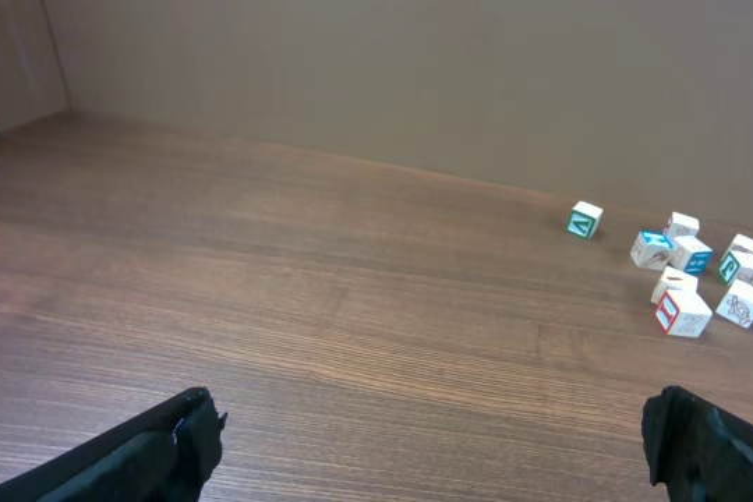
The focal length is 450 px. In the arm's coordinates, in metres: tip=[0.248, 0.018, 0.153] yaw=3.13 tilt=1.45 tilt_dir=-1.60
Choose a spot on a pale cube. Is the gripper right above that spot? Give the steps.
Pale cube: at (683, 313)
Going straight down, the gripper lands: below the image
Error right in the image ≈ 0.237 m
Error up in the image ≈ 0.235 m
Image right, in the arm's axes = (cos(yaw), sin(yaw)) = (cos(3.13), sin(3.13)) = (-1.000, 0.012)
Image up, in the arm's axes = (-sin(yaw), cos(yaw)) = (-0.012, -1.000)
Move = error right × image right + error up × image up = 0.237 × (-1.000, 0.012) + 0.235 × (-0.012, -1.000) = (-0.240, -0.232) m
New position = tip + move = (0.248, 0.018) + (-0.240, -0.232) = (0.008, -0.214) m
Length of the move = √((-0.240)² + (-0.232)²) = 0.334 m
Lined up (within 0.02 m)? 0.334 ≥ 0.02, so no
